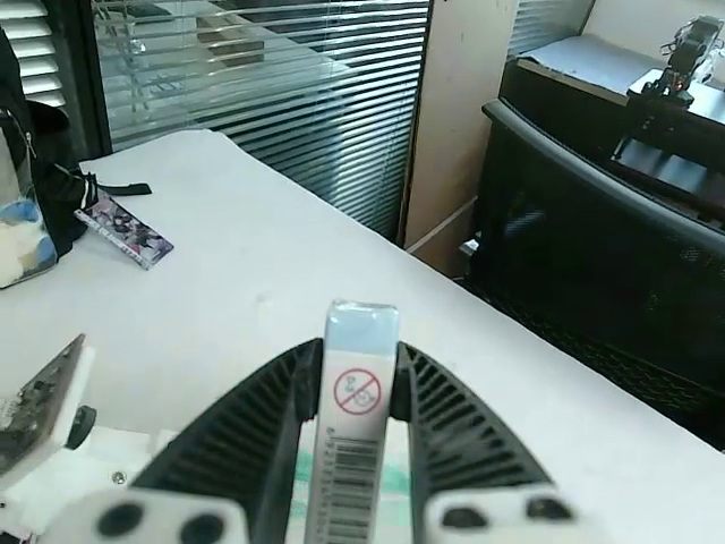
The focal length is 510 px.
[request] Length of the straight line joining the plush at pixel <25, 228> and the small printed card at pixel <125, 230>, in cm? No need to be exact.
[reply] around 10 centimeters
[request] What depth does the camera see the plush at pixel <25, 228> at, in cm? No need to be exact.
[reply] around 50 centimeters
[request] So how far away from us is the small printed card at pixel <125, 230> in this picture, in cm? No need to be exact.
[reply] around 58 centimeters
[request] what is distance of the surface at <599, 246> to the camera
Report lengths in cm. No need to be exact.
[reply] around 61 centimeters
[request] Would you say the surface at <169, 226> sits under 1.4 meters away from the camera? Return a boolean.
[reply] true
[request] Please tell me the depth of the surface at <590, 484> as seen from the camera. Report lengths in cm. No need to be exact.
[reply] around 46 centimeters
